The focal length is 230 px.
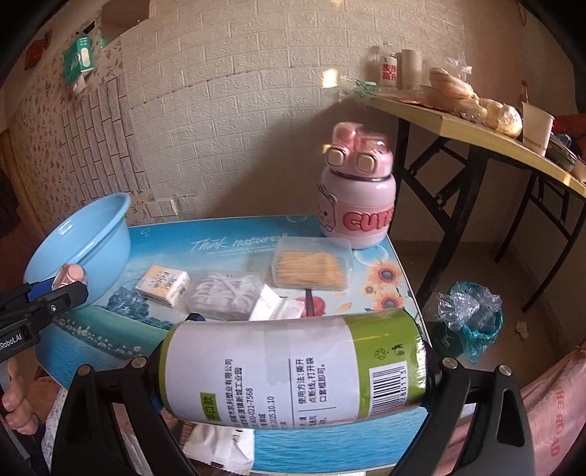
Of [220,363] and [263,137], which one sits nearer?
[220,363]

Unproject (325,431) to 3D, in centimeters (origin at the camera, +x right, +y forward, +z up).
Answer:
(2.5, 13.4, -14.3)

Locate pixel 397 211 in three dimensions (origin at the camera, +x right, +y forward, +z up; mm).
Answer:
(459, 909, 178)

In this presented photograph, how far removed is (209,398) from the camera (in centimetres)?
6.3

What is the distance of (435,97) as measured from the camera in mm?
353

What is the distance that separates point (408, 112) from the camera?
0.842 feet

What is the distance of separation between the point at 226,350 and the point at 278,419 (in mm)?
32

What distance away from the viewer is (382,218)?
0.874 ft

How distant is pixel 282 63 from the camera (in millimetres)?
555

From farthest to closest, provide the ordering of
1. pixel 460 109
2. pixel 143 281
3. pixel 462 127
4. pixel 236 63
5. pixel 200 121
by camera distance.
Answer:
pixel 200 121
pixel 236 63
pixel 460 109
pixel 143 281
pixel 462 127

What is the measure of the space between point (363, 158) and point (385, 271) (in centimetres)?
14.3

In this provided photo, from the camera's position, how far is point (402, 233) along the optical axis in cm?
98.8

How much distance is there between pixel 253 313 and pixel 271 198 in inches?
30.03

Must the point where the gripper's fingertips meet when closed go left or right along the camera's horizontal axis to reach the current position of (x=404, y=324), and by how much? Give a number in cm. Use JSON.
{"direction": "right", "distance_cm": 4.3}

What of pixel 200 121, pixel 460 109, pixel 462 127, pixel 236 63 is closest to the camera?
pixel 462 127

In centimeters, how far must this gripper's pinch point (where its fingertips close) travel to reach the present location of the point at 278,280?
12.9

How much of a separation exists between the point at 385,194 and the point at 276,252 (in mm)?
157

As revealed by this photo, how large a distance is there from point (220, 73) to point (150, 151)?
453mm

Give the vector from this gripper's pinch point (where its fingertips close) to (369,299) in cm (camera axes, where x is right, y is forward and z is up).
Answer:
(8.4, 11.0, -1.7)

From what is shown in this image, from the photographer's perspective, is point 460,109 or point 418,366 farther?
point 460,109

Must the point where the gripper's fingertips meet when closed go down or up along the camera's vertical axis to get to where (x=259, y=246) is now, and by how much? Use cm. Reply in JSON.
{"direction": "up", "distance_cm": 4.4}

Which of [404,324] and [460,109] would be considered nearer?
[404,324]

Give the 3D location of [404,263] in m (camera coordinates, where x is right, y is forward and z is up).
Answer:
(0.545, 1.016, -0.059)

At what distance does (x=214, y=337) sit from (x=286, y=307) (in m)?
0.152

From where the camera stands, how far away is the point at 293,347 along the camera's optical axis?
0.075 meters

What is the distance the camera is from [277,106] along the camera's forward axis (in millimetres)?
664

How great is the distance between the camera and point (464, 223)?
362 mm
